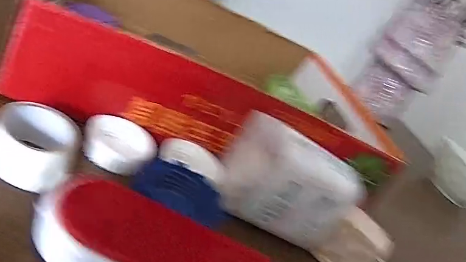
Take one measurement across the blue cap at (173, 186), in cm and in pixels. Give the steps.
True size ≈ 5.3 cm
Edges: (139, 170), (224, 211)
Size in pixels = sqrt((224 - 139)^2 + (211 - 170)^2) = 94 px
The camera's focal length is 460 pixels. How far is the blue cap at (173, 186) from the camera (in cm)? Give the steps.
Depth = focal length * true size / size in pixels = 460 * 5.3 / 94 = 25.9 cm
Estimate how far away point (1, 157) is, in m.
0.216
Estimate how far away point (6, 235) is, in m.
0.197
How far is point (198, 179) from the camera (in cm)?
26.8
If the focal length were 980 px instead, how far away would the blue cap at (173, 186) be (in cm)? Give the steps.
Depth = focal length * true size / size in pixels = 980 * 5.3 / 94 = 55.3 cm
